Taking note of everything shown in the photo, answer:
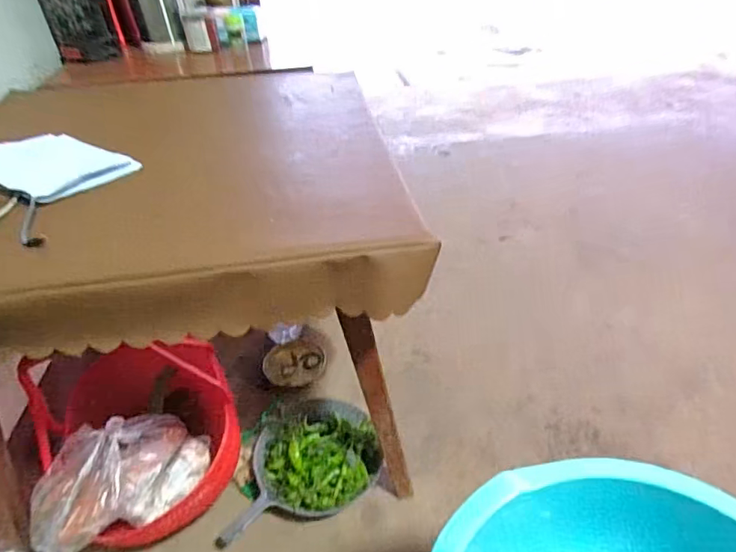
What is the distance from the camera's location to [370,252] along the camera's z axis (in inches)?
22.11

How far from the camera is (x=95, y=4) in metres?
1.163

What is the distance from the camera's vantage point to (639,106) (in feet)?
7.374

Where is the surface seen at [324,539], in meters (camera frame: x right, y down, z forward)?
(-0.073, 0.460, 0.873)

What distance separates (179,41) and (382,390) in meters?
1.063

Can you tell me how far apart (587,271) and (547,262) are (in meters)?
0.114

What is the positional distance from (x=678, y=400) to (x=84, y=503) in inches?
44.51

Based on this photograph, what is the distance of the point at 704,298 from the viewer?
126.1 cm

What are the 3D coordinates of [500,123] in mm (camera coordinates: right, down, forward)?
(621, -717, 2273)

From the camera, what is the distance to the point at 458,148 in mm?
2042

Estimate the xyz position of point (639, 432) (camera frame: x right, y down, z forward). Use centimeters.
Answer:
(55.7, 32.0, 98.9)

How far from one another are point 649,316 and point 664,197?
54.7cm

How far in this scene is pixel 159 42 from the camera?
125.4 cm

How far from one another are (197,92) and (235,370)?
1.959 feet

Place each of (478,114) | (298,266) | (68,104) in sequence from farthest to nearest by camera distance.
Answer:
1. (478,114)
2. (68,104)
3. (298,266)

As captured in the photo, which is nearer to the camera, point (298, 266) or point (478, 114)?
point (298, 266)

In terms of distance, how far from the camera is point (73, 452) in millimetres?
801

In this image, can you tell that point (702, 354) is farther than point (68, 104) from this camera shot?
Yes

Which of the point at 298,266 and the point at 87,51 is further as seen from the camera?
the point at 87,51

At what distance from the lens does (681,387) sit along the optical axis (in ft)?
3.514

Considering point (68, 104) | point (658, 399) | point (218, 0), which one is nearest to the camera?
point (68, 104)

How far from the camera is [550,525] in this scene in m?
0.565

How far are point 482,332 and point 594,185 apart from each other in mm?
848
